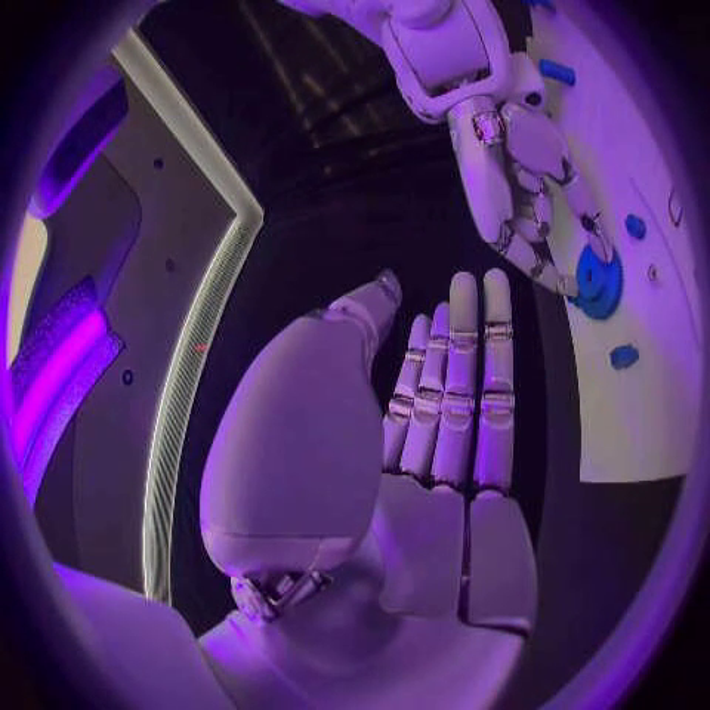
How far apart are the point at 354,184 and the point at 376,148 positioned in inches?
10.39

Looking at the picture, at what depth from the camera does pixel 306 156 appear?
1.226 metres

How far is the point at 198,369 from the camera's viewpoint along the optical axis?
1.105 meters

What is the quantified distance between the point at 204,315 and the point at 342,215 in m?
1.091

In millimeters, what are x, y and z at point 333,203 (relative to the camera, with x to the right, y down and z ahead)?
(-163, -818, 1194)

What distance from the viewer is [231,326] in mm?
1165

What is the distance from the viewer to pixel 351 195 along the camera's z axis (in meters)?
1.147

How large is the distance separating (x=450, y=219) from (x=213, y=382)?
1511 millimetres

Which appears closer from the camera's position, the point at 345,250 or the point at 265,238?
the point at 345,250

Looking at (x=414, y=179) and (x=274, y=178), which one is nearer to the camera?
(x=414, y=179)

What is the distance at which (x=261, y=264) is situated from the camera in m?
1.281

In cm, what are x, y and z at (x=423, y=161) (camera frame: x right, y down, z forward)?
(43.3, -101.6, 103.7)

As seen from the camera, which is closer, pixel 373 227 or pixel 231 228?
pixel 373 227

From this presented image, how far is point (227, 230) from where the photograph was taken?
1314 mm

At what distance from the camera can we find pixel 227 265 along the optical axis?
4.279 feet

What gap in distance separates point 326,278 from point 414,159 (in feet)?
3.040

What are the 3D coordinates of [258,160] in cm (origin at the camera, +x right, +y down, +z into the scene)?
(-86.0, -134.5, 128.2)

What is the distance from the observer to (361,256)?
92.4 centimetres

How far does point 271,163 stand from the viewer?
1.298m

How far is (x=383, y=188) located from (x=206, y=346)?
1.444 metres

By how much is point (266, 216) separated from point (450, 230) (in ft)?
5.194
